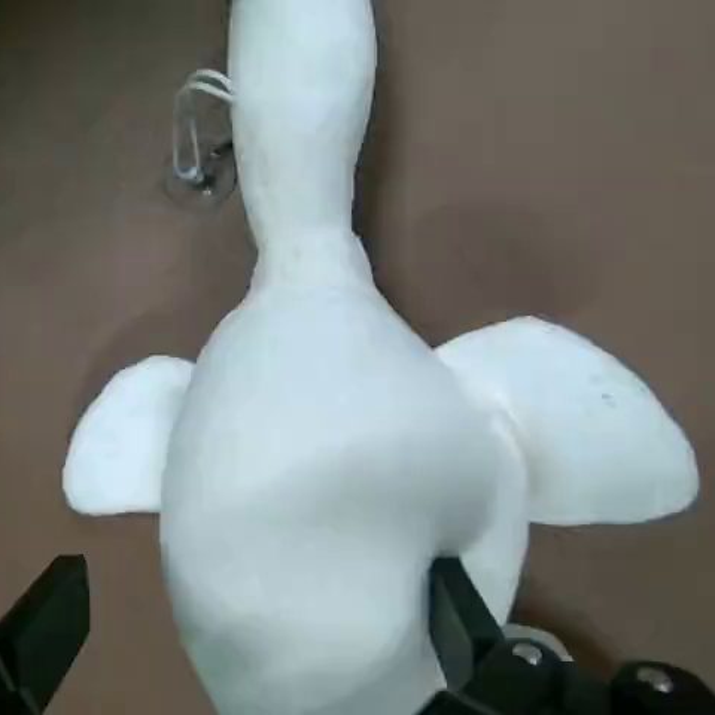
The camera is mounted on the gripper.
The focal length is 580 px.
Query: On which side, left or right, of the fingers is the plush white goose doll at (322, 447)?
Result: right
